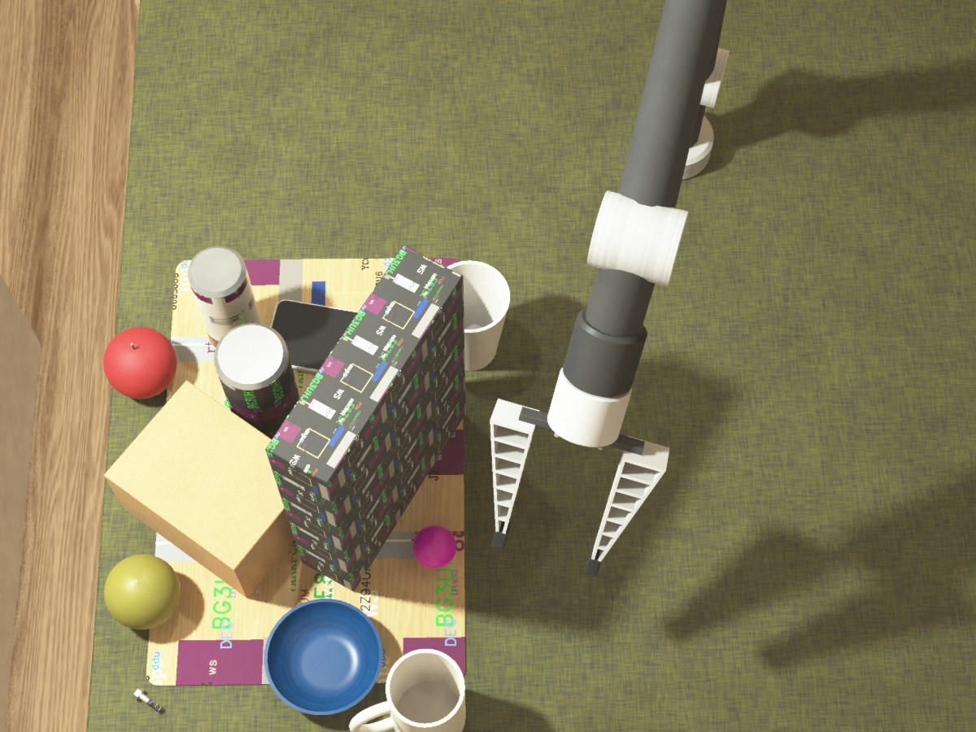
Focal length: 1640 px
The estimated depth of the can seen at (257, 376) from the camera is 1.4 m.
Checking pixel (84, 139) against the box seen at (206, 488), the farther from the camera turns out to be pixel (84, 139).
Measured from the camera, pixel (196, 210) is 1.7 m away.
